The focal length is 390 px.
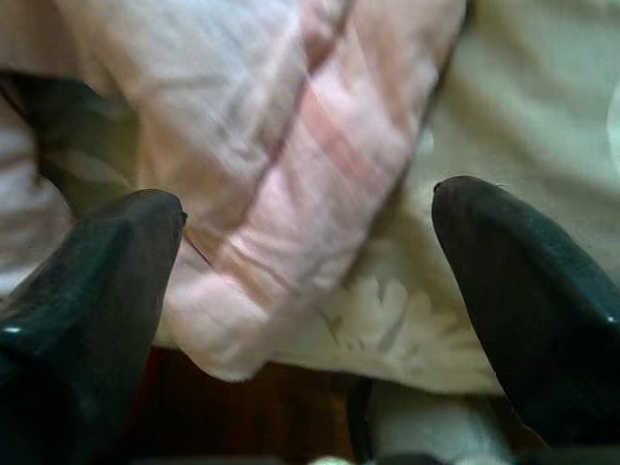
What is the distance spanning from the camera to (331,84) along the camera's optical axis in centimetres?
14.4

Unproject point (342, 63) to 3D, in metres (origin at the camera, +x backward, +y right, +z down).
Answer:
(-0.145, 0.013, -0.063)

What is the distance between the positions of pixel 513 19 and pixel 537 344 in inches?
5.25

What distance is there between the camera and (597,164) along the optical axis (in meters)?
0.134

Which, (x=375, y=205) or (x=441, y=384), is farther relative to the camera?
(x=441, y=384)

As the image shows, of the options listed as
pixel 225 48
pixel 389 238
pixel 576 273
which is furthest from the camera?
pixel 389 238

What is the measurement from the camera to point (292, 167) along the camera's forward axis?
142mm

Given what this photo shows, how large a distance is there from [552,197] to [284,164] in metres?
0.098

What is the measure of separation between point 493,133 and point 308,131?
0.231 ft

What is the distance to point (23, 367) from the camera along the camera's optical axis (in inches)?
1.98

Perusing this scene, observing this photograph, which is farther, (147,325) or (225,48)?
(225,48)

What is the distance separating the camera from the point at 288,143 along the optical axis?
14.2 cm

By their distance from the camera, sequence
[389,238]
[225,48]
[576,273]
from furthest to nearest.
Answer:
[389,238]
[225,48]
[576,273]

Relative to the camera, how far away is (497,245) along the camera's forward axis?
0.074 meters

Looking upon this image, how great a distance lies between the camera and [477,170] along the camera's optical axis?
14.7 cm

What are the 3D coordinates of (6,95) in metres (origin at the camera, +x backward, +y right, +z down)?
(-0.168, -0.132, -0.059)

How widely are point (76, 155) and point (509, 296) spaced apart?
197 millimetres

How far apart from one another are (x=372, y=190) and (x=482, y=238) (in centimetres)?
6.9

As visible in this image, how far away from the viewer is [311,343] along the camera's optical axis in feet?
0.612

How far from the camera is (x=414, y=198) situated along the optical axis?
15.4 centimetres

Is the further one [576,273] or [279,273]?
[279,273]

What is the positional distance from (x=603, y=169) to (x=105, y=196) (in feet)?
0.695

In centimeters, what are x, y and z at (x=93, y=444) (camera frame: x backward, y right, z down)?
(-6.1, -3.4, 3.4)
